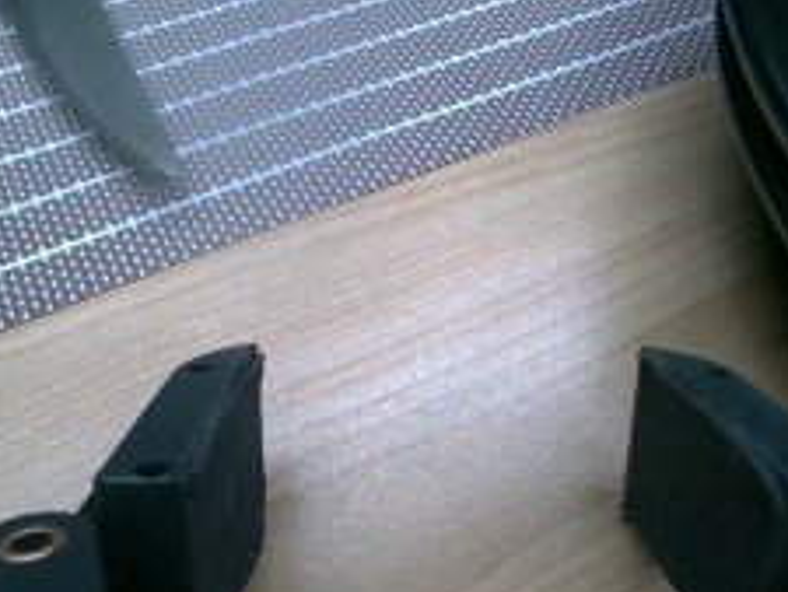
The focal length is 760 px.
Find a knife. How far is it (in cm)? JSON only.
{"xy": [78, 47], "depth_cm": 15.3}
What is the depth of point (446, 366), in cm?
12.0
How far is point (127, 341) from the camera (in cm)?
12.2
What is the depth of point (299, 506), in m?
0.108
